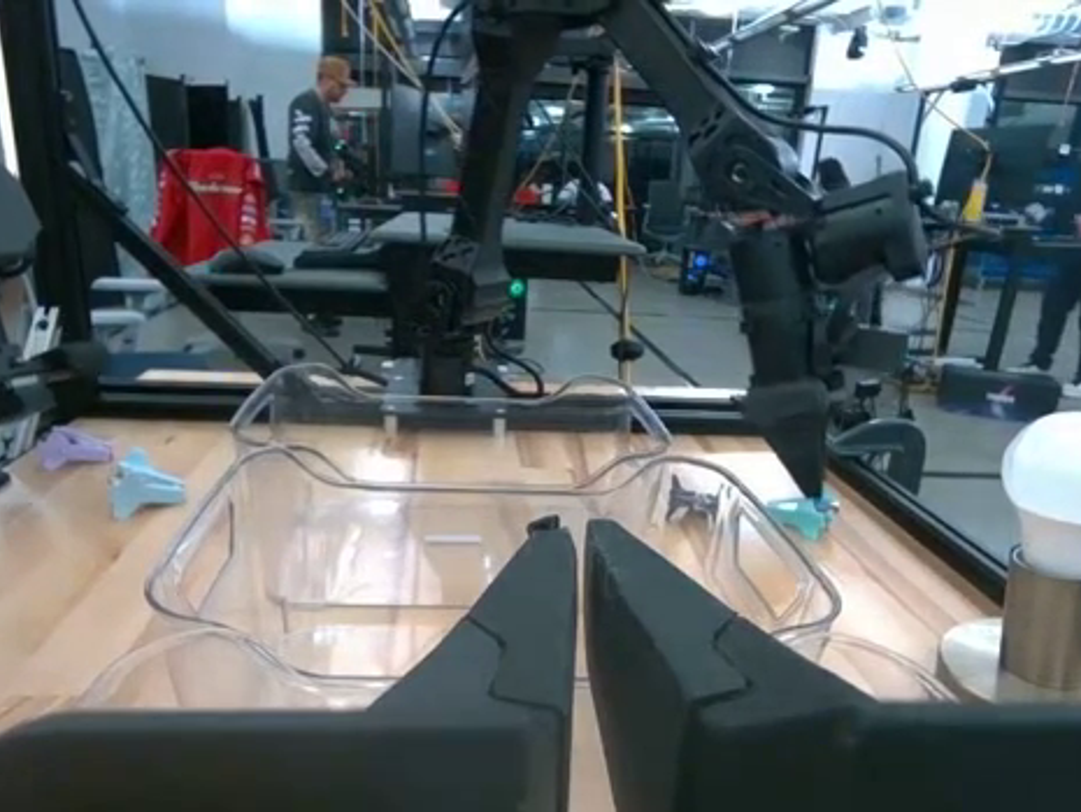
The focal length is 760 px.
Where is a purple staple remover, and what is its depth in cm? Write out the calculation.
Location: (68, 445)
Edge pixels: (40, 450), (104, 441)
Apparent size = sqrt((104 - 40)**2 + (450 - 441)**2) = 65 px
Physical size ~ 5.2 cm
Depth = focal length * physical size / apparent size = 760 * 5.2 / 65 = 60.8 cm
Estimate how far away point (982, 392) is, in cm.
343.3
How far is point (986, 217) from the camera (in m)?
3.513
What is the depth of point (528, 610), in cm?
7.4
